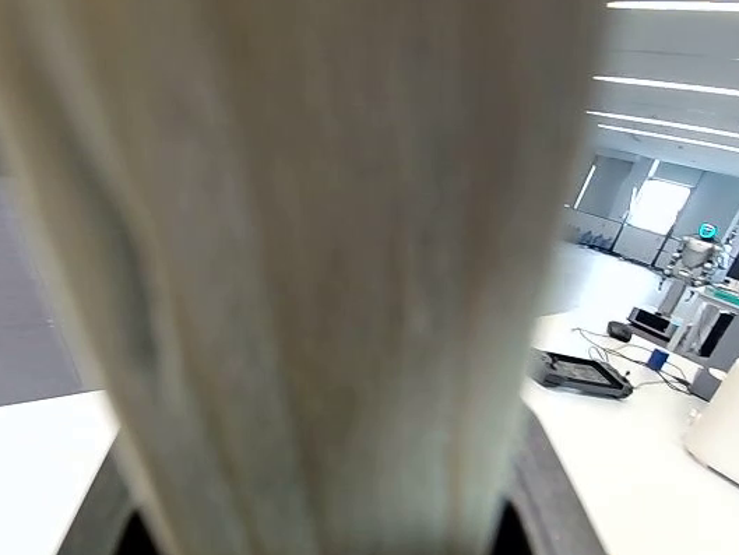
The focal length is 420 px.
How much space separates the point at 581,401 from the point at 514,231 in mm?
820

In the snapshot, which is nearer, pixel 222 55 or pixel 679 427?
pixel 222 55

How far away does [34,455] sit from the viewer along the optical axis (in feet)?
1.072

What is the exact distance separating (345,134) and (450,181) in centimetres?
1.3

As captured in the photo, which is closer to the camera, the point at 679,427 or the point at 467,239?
the point at 467,239

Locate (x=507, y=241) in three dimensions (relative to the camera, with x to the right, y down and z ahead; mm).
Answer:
(16, -4, 50)

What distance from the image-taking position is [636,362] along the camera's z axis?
1071 mm

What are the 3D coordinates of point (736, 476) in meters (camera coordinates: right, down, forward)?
(0.552, 0.299, 0.647)

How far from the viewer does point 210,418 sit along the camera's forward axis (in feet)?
0.165

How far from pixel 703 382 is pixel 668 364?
0.196 m

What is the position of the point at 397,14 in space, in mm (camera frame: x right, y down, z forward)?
(3, -26, 42)

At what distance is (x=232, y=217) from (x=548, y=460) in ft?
0.197

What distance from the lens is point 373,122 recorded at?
0.147ft

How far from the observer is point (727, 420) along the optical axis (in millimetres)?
664

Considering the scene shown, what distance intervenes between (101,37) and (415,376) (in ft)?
0.160

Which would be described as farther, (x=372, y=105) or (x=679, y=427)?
(x=679, y=427)

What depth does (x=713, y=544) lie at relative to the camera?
0.495m

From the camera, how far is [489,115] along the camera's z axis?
4.7cm

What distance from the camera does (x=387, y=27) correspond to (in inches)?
1.67

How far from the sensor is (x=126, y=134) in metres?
0.043
